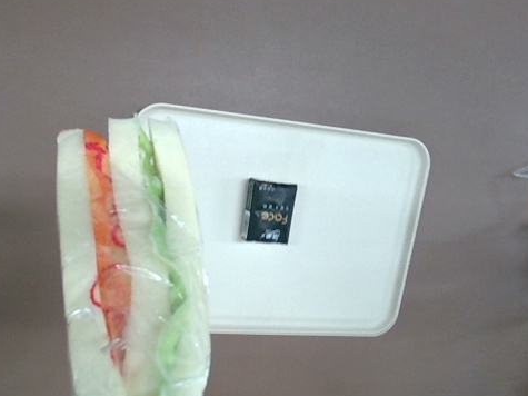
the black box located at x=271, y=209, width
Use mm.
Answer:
Around 56 millimetres.
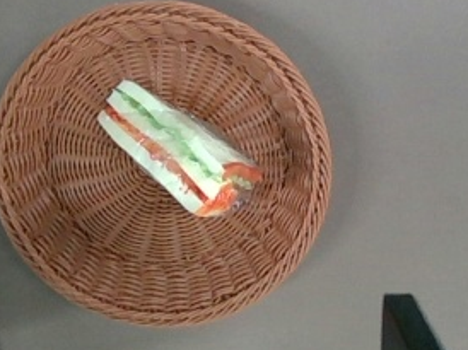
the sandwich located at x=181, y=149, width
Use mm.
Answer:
Around 59 millimetres.
